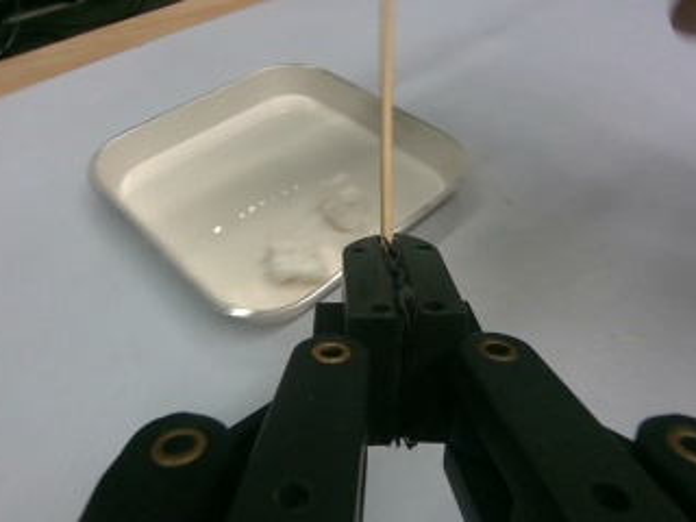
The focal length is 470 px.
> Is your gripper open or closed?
Closed, on a thin stick
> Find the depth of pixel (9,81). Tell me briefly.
Maybe 35.7 centimetres.
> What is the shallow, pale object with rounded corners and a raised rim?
A tray
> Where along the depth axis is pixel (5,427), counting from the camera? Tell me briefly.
16.9 centimetres, roughly.
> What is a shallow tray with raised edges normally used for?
It is normally used for holding or carrying small items or food.
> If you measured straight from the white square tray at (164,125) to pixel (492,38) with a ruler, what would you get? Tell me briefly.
I get 25.2 centimetres.
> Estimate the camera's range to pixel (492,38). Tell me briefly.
The camera is 36.0 centimetres from pixel (492,38).
